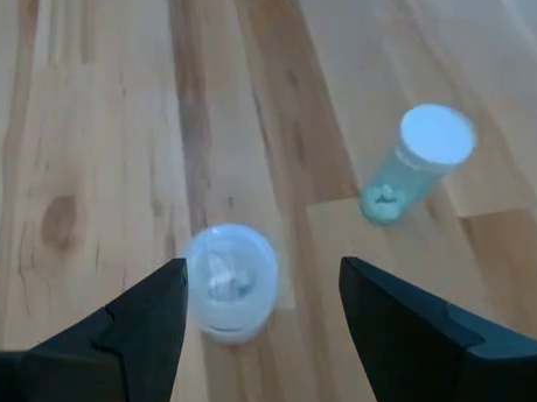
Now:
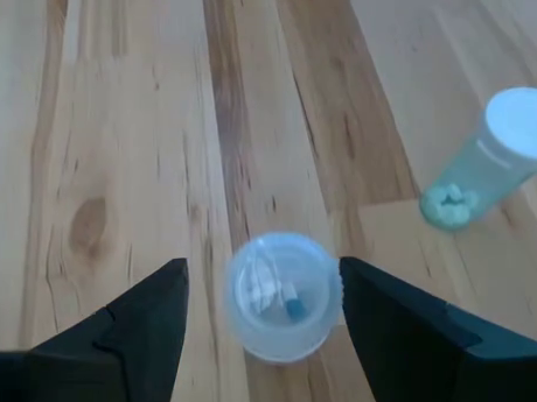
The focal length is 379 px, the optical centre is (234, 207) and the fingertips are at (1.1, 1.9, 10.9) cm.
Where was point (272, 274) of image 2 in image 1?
[226, 262]
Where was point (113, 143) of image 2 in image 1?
[82, 145]
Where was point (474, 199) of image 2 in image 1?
[402, 198]
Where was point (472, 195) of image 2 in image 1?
[401, 194]
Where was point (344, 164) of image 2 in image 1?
[295, 167]
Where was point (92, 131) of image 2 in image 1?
[62, 133]
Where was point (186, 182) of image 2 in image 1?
[150, 182]
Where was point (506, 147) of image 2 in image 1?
[416, 155]
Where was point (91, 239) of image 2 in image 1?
[62, 233]
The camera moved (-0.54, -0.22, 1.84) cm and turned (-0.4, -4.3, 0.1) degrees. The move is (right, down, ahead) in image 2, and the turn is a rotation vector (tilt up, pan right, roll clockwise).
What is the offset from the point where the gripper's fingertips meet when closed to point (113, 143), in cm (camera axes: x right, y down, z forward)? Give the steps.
In image 1: (82, 145)
Lens distortion: small
Corrected for the turn = (82, 145) rotated by (0.4, 4.3, -0.1) degrees = (114, 144)
Disparity in x = 114 − 113 = 1 px, too small to triangulate
Estimated depth ≈ 19.2 cm
Right of the camera = (x − centre x) × depth ÷ focal length = (113 − 234) × 19.2 ÷ 379 = -6.1 cm
Down from the camera = (y − centre y) × depth ÷ focal length = (143 − 207) × 19.2 ÷ 379 = -3.2 cm
From the fingertips = (right, down, depth) − fingertips = (-6.1, -3.2, 19.2) − (1.1, 1.9, 10.9) = (-7.2, -5.1, 8.3) cm
Would the fingertips close on that exact spot? no
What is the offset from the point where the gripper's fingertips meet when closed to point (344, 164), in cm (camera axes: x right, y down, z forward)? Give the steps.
In image 1: (295, 167)
Lens distortion: small, but there's too little parallax to triangulate reliably
Estimated depth ≈ 17.6 cm
Right of the camera = (x − centre x) × depth ÷ focal length = (344 − 234) × 17.6 ÷ 379 = 5.1 cm
Down from the camera = (y − centre y) × depth ÷ focal length = (164 − 207) × 17.6 ÷ 379 = -2.0 cm
From the fingertips = (right, down, depth) − fingertips = (5.1, -2.0, 17.6) − (1.1, 1.9, 10.9) = (4.0, -3.9, 6.7) cm
Would the fingertips close on that exact spot? no
